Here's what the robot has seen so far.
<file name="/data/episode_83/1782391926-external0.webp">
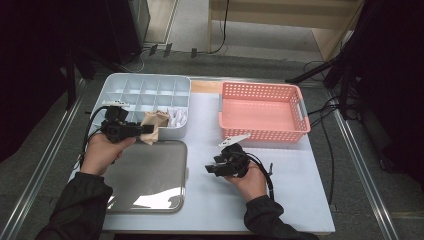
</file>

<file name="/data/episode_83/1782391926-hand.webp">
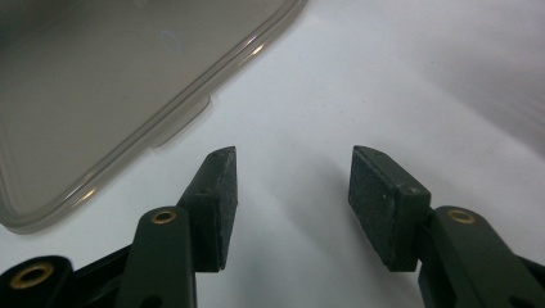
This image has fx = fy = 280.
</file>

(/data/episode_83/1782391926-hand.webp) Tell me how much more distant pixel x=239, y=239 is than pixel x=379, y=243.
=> 46 mm
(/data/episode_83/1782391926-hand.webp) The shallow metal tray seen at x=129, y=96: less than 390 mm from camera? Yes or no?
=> yes
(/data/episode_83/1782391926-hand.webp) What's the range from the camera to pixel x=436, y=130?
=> 121 mm
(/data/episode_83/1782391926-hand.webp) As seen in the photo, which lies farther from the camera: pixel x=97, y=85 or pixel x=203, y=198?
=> pixel x=97, y=85
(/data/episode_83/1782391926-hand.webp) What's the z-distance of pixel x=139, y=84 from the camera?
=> 178 mm
